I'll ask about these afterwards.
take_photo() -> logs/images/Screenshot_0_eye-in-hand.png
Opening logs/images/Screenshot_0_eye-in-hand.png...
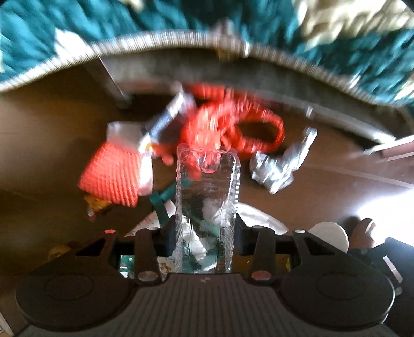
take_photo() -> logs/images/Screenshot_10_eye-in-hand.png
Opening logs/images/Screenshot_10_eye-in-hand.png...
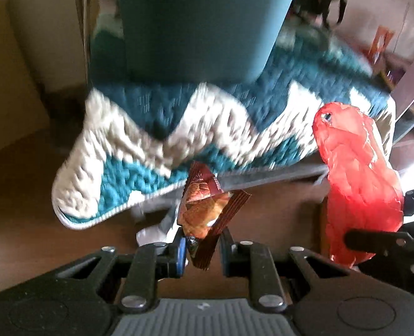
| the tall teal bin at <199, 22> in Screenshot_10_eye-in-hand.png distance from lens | 21 cm |
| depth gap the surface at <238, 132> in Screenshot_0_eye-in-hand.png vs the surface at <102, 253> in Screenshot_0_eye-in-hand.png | 25 cm |
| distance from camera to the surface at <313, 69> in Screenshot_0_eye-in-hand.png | 16 cm |
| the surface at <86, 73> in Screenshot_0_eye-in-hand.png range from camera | 33 cm |
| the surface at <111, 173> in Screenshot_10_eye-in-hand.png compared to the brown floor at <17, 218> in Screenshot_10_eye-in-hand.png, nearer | the surface at <111, 173> in Screenshot_10_eye-in-hand.png |
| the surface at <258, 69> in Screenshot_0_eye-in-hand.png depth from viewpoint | 23 cm |
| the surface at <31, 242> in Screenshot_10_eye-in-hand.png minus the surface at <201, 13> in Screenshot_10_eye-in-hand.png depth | 28 cm |
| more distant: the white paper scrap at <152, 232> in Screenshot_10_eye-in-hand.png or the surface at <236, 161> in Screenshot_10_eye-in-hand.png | the white paper scrap at <152, 232> in Screenshot_10_eye-in-hand.png |
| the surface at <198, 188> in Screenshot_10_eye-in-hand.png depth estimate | 14 cm |
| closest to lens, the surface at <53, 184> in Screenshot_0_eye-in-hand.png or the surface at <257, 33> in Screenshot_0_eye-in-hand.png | the surface at <257, 33> in Screenshot_0_eye-in-hand.png |
